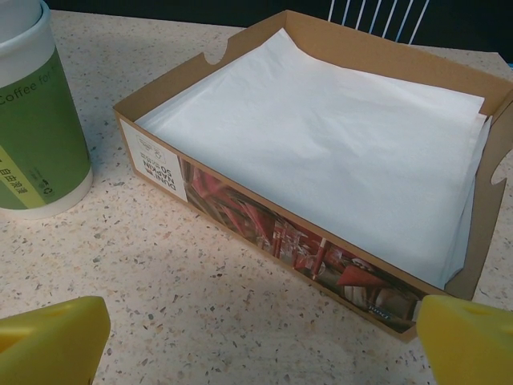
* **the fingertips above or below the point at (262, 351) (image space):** above
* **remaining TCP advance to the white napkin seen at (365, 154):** 15.1 cm
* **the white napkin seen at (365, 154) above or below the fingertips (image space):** above
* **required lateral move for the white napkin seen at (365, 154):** right
